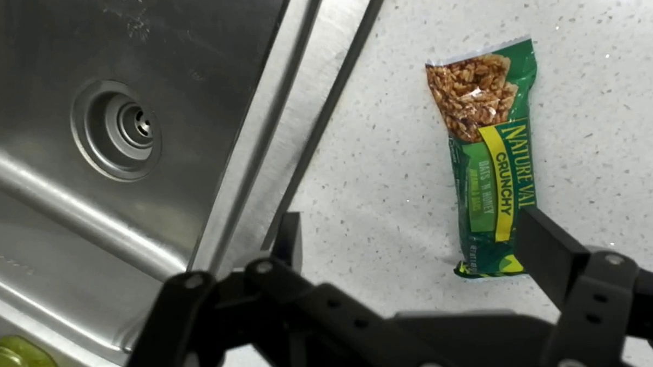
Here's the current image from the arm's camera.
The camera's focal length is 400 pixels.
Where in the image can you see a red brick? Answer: Not in the image.
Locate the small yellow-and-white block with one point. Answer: Not in this picture.
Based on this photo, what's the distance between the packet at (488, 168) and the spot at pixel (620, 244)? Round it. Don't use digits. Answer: Ten centimetres.
